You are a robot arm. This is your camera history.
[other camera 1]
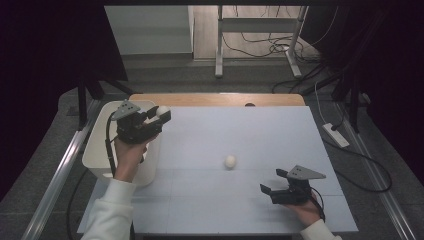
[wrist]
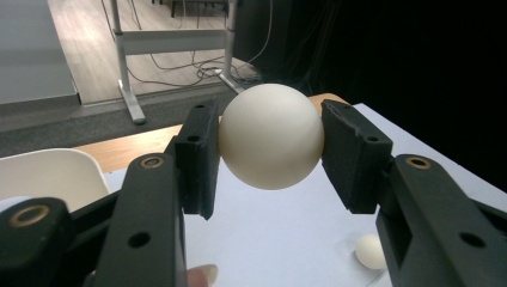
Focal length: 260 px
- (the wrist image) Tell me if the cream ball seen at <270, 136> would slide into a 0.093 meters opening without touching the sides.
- yes
